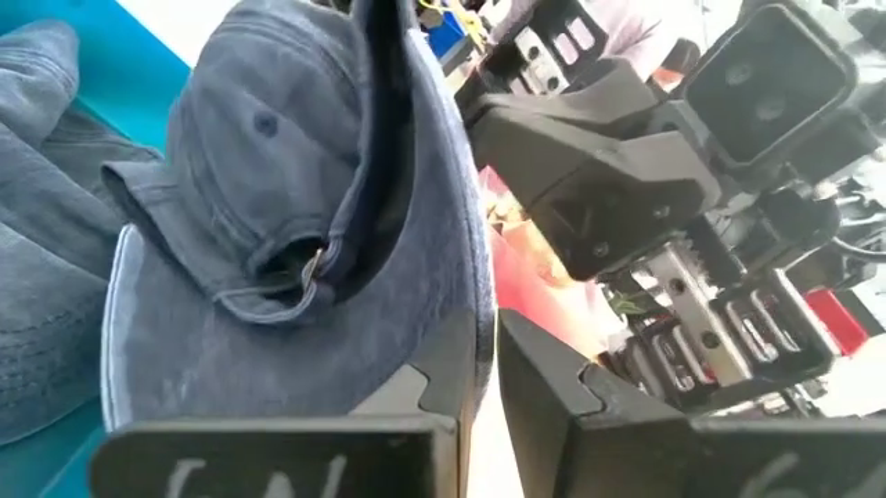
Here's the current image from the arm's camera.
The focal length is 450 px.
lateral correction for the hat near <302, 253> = 2.3 in left.
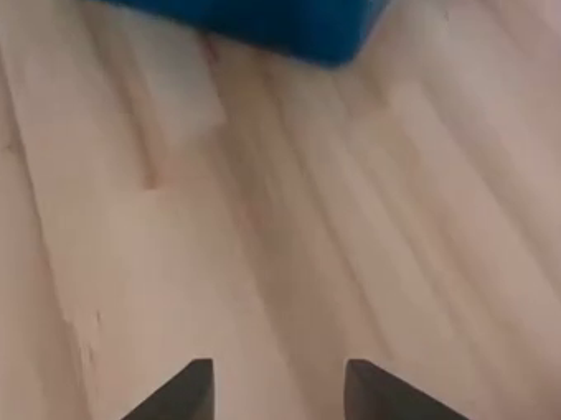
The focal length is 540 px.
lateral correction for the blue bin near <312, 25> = 1.4 in right.
